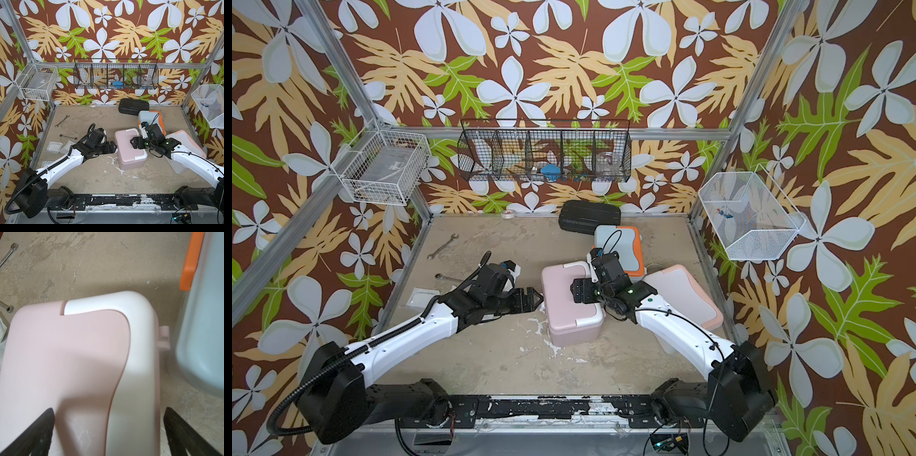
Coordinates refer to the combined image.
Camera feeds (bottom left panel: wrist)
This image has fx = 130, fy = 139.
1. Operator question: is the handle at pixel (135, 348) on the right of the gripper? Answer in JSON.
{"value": true}
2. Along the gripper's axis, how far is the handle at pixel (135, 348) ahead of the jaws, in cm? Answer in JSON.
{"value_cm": 1.4}
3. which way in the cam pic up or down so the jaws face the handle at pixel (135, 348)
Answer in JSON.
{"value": "up"}
